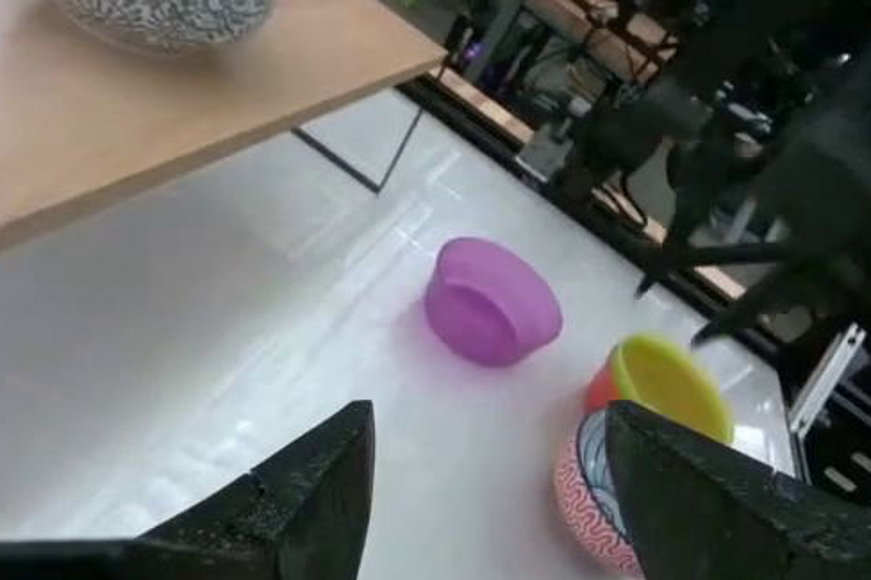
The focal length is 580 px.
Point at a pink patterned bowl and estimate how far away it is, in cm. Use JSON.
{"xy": [582, 479], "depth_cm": 38.5}
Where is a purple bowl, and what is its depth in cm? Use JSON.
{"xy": [491, 302], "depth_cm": 48.4}
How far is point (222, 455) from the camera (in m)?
0.320
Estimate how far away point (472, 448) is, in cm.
41.9
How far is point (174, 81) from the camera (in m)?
0.257
